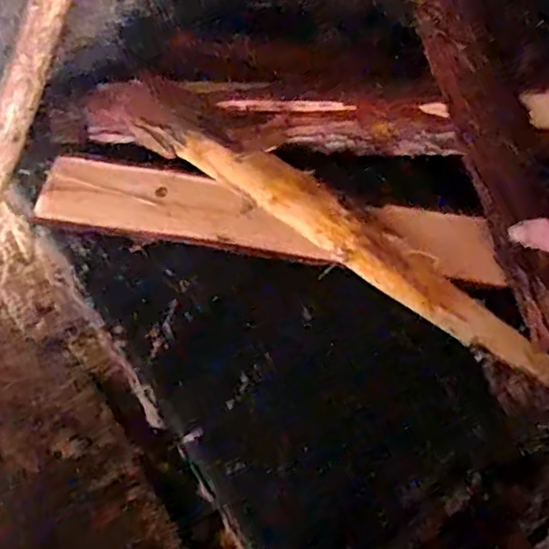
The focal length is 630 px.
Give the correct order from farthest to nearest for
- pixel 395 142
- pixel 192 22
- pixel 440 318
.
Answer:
1. pixel 192 22
2. pixel 395 142
3. pixel 440 318

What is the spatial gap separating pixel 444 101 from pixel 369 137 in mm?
77

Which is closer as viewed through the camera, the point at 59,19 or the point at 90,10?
the point at 59,19

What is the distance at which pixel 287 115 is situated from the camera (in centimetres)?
58.2

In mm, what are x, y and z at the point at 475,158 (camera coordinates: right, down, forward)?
(179, -103, 551)

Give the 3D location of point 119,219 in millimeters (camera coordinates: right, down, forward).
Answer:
(-143, -51, 584)

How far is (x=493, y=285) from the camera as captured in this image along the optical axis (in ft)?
1.704

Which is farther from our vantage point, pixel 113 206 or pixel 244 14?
pixel 244 14

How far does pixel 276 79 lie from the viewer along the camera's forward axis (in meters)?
0.738

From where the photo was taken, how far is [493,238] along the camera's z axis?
0.532 metres

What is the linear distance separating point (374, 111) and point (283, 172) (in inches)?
4.10

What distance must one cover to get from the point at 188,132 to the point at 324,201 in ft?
0.466

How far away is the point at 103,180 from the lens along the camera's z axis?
0.600 meters

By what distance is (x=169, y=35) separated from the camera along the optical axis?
26.37 inches

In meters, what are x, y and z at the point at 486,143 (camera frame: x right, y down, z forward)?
(0.189, -0.117, 0.554)

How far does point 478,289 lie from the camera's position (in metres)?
0.521

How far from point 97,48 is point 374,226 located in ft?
1.114

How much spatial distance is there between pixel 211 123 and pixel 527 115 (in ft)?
0.966

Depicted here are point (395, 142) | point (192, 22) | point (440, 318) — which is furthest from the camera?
point (192, 22)

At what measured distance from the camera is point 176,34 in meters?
0.675

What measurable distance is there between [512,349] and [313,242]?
0.608ft

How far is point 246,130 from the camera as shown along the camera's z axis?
1.897ft
